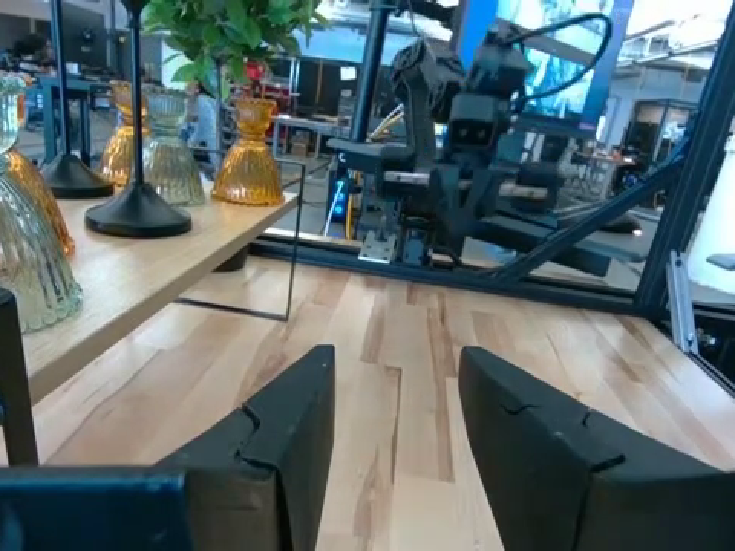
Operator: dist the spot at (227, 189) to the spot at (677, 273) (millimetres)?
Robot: 593 millimetres.
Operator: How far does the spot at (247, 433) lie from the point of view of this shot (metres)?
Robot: 0.066 metres.
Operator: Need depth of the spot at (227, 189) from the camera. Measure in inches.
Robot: 21.6 inches.
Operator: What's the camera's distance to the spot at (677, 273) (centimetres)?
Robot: 67.2 centimetres.
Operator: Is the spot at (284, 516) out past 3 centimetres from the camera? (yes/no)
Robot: Yes.
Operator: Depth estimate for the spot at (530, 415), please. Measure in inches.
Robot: 2.9 inches.
